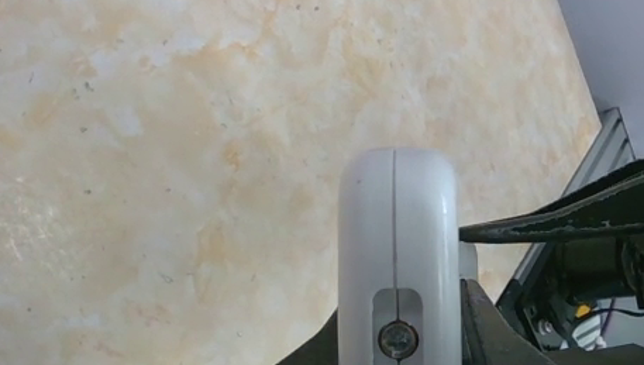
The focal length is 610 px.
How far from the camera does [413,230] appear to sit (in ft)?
0.27

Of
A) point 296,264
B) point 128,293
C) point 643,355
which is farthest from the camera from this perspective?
point 296,264

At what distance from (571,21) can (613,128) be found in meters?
0.15

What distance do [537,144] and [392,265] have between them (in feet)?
1.76

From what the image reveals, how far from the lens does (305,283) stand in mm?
338

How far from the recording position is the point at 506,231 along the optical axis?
0.19 meters

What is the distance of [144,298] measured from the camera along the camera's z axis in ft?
0.90

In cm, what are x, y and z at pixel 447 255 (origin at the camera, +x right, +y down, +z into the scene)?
(1.8, 1.0, 8.4)

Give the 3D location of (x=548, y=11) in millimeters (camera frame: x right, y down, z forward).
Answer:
(253, -191, 658)

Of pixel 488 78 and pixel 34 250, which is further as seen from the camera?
pixel 488 78

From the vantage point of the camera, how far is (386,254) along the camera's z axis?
0.272ft

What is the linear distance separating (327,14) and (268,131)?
10.0 cm

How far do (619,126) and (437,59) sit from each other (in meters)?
0.41

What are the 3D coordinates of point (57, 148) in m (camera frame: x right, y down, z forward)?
(-0.104, -0.013, 0.263)

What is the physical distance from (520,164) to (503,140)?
0.110ft

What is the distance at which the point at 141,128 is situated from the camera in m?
0.29

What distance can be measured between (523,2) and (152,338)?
506mm

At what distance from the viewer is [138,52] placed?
11.68 inches

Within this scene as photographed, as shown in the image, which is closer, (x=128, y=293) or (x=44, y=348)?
(x=44, y=348)

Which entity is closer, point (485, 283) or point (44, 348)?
point (44, 348)

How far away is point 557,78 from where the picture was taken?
2.106ft

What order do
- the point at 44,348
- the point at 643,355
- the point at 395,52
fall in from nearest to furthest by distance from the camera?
1. the point at 643,355
2. the point at 44,348
3. the point at 395,52

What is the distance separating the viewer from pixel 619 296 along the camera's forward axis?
501 millimetres
